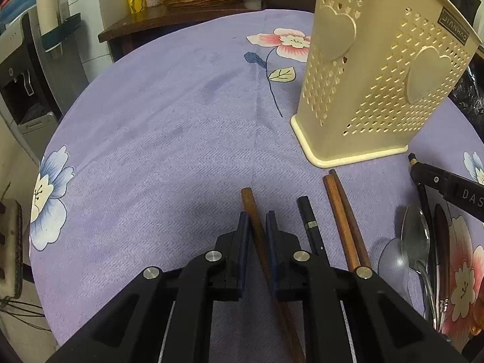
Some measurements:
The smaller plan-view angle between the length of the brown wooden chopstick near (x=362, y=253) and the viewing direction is 10°.
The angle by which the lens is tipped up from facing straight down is 30°.
